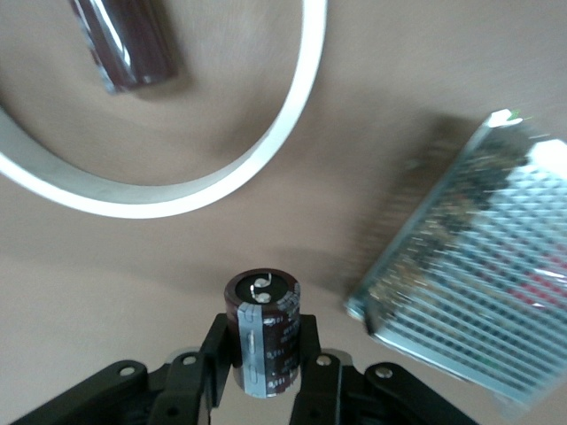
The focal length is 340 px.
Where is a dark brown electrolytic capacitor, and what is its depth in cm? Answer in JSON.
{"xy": [120, 28], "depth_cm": 12.4}
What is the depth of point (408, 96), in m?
0.155
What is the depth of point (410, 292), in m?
0.156
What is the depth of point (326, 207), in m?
0.178
